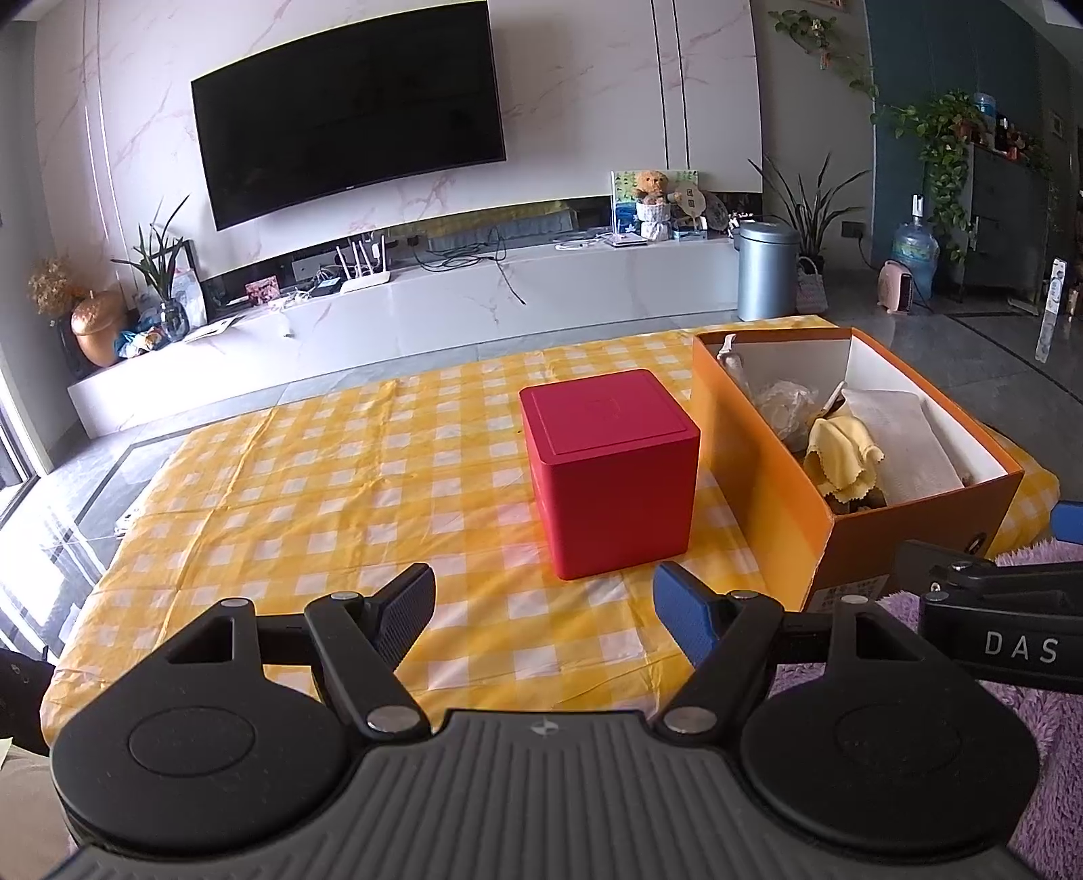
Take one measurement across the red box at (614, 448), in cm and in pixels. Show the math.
True size ≈ 16.2 cm
Endpoints: (602, 375), (635, 565)
Size in the image = √((635 - 602)² + (565 - 375)²) = 193 px
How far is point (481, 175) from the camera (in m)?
1.803
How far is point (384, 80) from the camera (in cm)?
142.6
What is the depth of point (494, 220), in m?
1.940
